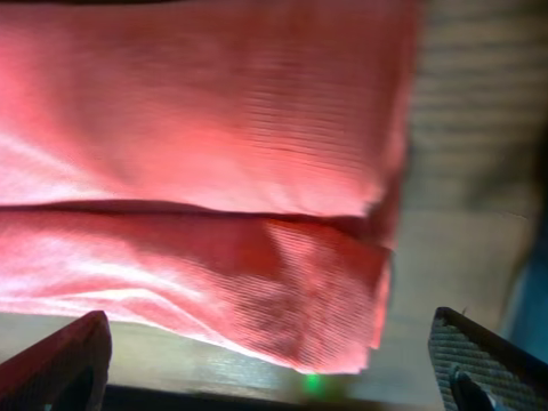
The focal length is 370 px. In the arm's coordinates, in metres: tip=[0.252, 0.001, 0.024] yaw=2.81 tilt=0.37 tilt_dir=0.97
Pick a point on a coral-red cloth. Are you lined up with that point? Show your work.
Coral-red cloth: pixel (208, 266)
Going straight down, the gripper lands at: (266, 336)
Error right in the picture ≈ -0.017 m
Error up in the picture ≈ 0.010 m
Picture right, in the arm's axes = (cos(yaw), sin(yaw)) = (cos(2.81), sin(2.81)) = (-0.946, 0.326)
Picture up, in the arm's axes = (-sin(yaw), cos(yaw)) = (-0.326, -0.946)
Move = error right × picture right + error up × picture up = -0.017 × (-0.946, 0.326) + 0.010 × (-0.326, -0.946) = (0.013, -0.015) m
New position = tip + move = (0.252, 0.001) + (0.013, -0.015) = (0.265, -0.014) m
Distance to move = √(0.013² + (-0.015)²) = 0.01985 m
Lined up (within 0.02 m)? 0.01985 < 0.02, so yes
